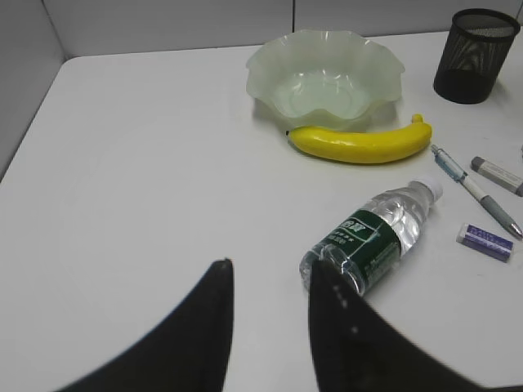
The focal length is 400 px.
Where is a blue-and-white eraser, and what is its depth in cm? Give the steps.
Location: (472, 237)
Endpoints: (480, 252), (489, 232)
Size in the image = √((489 - 480)² + (252 - 232)²) = 22 px
Real size ≈ 2.1 cm
Depth = focal length · real size / size in the image = 400 · 2.1 / 22 = 38.2 cm
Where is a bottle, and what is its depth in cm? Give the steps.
Location: (371, 240)
Endpoints: (352, 214), (397, 261)
Size in the image = √((397 - 352)² + (261 - 214)²) = 65 px
Real size ≈ 5.6 cm
Depth = focal length · real size / size in the image = 400 · 5.6 / 65 = 34.5 cm
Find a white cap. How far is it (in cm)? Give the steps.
Location: (427, 180)
Endpoints: (419, 176), (440, 195)
Size in the image = √((440 - 419)² + (195 - 176)²) = 28 px
Real size ≈ 2.9 cm
Depth = focal length · real size / size in the image = 400 · 2.9 / 28 = 41.4 cm
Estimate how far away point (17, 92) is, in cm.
54.3
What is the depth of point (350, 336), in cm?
7.8
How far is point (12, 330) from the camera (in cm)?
36.2
